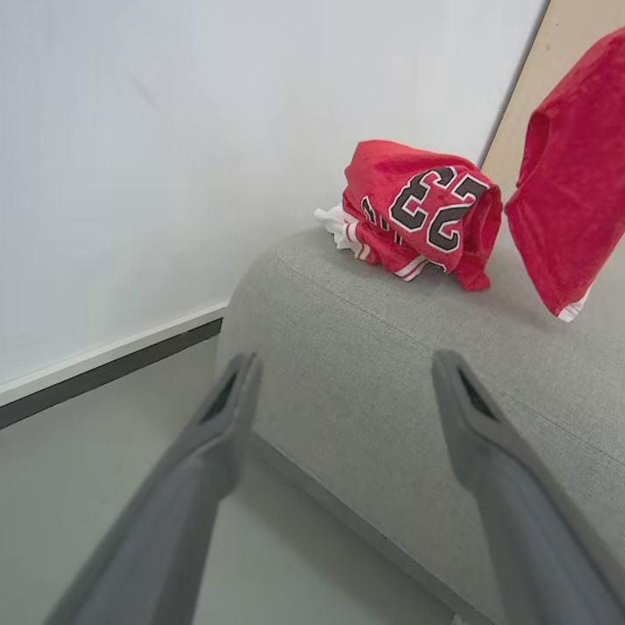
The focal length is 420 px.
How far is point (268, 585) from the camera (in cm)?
49.3
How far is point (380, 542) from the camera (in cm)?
49.4
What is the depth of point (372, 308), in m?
0.428
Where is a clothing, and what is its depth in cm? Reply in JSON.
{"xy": [415, 218], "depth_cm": 41.9}
